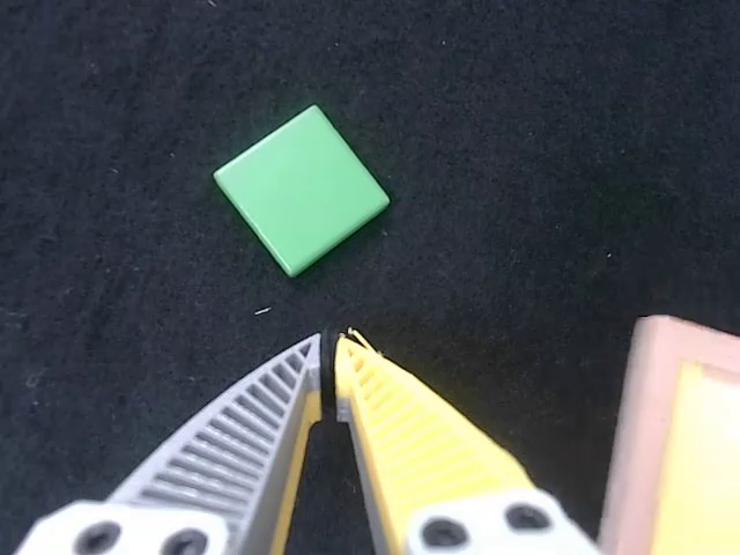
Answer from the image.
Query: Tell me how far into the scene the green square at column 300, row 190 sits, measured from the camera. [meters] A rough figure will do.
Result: Roughly 0.14 m.
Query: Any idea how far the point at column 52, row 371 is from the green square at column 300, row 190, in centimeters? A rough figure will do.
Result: ~8 cm
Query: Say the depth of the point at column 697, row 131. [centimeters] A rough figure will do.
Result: It's roughly 17 cm from the lens.
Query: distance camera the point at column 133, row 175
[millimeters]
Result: I'd estimate 147 mm.
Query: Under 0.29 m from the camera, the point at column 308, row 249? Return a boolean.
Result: True
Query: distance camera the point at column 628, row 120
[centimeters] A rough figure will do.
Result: Somewhere near 16 cm.
